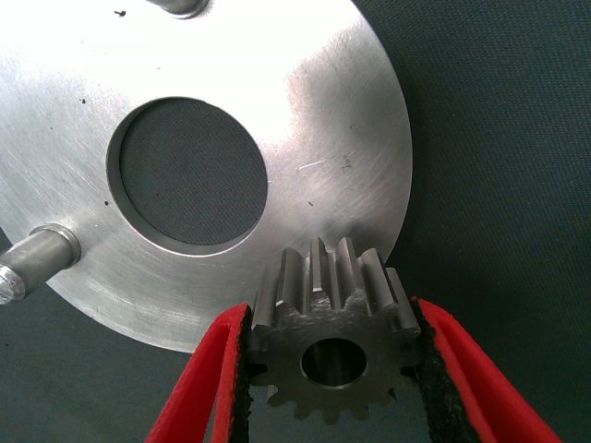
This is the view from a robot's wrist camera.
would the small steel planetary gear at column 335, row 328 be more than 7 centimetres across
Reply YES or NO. NO
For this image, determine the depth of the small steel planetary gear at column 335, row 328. approximately 0.077 metres
